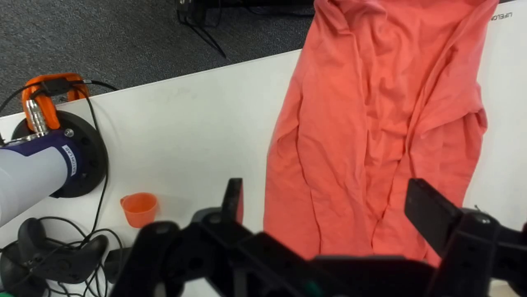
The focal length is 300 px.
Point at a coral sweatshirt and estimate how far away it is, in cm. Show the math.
Pixel: (379, 124)
Edges: (278, 118), (483, 136)
Size in pixels = √((483 − 278)² + (136 − 118)²) = 206 px
Real size ≈ 34.4 cm
Depth = focal length × real size / size in pixels = 300 × 34.4 / 206 = 50.1 cm
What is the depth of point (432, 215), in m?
0.134
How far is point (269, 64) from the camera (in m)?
0.492
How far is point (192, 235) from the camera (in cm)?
11.3
